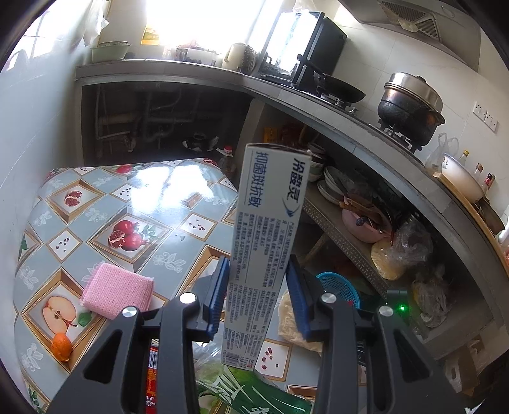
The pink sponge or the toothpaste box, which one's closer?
the toothpaste box
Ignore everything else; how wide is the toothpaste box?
31 mm
